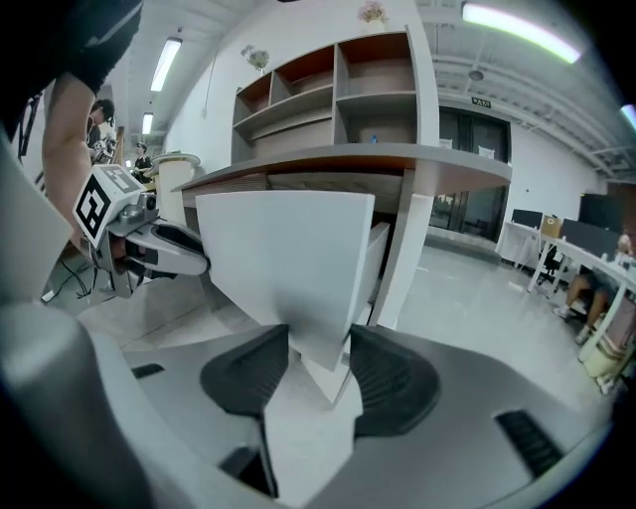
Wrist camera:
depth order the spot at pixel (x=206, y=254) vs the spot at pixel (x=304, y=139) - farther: The spot at pixel (x=304, y=139)
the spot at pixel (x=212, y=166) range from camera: 38.8 inches
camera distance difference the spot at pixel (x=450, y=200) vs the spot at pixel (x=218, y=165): 39.7 inches
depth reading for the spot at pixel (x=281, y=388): 16.3 inches
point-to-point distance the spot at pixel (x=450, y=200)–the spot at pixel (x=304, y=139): 105.5 inches
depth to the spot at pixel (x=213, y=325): 25.3 inches
